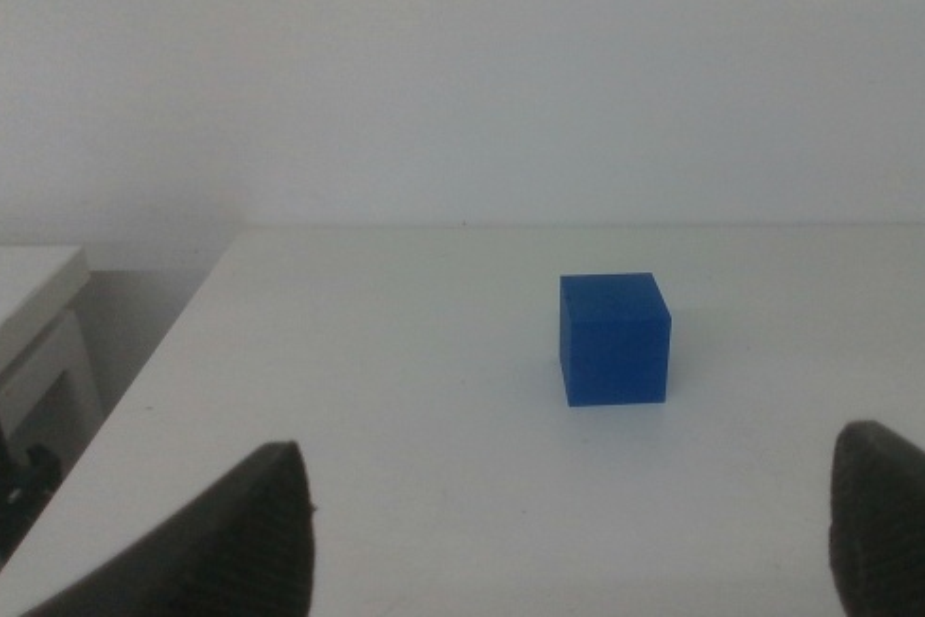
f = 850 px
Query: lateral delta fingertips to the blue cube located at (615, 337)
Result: Close to 28 mm to the right.
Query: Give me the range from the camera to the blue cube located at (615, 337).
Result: I'd say 416 mm.
